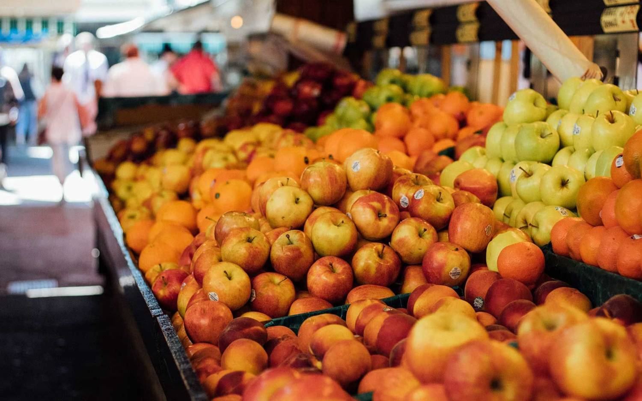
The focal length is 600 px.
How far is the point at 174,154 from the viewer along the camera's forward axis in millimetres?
4000

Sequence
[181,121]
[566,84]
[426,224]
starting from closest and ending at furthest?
[426,224] → [566,84] → [181,121]

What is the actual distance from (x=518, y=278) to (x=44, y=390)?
2.78 metres

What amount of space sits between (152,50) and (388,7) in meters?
16.6

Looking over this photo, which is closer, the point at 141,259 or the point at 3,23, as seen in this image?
the point at 141,259

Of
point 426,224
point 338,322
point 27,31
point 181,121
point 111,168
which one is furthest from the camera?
point 27,31

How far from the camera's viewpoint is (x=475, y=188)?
7.78 feet

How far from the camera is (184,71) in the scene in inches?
412

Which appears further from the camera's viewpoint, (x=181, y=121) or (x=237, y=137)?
(x=181, y=121)

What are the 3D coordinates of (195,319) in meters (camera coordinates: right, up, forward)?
(-0.37, -0.35, 1.75)

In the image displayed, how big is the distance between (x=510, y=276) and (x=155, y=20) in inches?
308

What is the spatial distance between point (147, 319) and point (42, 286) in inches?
140

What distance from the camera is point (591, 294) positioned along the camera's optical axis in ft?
5.51

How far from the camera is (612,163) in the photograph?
180cm

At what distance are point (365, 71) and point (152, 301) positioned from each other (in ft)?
13.8

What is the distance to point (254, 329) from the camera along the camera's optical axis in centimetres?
155

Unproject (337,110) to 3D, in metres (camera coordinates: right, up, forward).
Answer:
(0.11, 0.62, 4.16)

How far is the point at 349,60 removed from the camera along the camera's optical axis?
229 inches

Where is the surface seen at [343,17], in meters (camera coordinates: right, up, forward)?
(0.22, 1.83, 5.98)

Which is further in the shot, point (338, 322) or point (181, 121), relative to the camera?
point (181, 121)

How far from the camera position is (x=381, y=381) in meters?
1.15

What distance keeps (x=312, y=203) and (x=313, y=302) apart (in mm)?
439

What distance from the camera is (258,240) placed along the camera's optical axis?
1943mm
